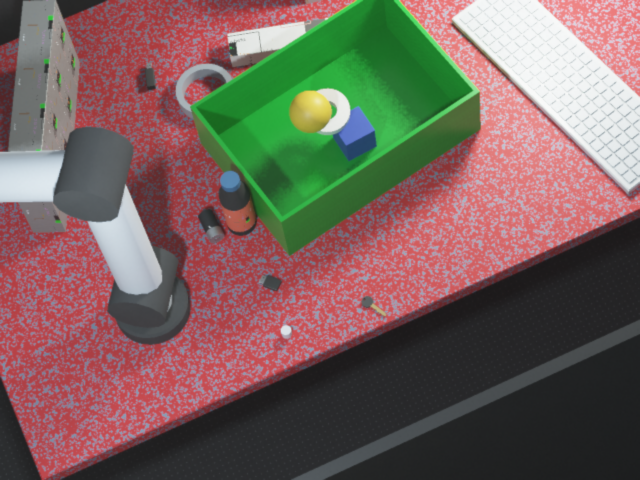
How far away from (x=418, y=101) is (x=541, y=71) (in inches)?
8.16

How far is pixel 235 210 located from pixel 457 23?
0.52 metres

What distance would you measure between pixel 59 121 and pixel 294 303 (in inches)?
19.00

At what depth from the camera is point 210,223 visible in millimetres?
2980

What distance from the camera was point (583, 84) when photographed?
3042 millimetres

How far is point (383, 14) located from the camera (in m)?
3.10

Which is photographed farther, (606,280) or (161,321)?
(606,280)

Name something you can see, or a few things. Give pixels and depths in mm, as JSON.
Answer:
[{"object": "battery", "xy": [211, 226], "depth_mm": 2978}, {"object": "plug", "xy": [270, 282], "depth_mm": 2945}]

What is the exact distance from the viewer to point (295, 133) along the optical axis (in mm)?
3067

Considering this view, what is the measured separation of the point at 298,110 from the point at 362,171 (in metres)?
0.14

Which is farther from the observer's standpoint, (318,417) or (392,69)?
(318,417)

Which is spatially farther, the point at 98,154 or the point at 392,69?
the point at 392,69

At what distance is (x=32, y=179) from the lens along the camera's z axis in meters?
2.56

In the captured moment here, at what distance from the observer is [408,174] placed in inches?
118.38

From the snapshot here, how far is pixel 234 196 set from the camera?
2891mm

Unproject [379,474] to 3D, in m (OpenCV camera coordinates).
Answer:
(0.088, 0.347, 2.763)

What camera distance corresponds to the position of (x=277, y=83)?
3.07 m

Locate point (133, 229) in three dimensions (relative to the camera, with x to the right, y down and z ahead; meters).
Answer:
(-0.265, -0.015, 2.656)
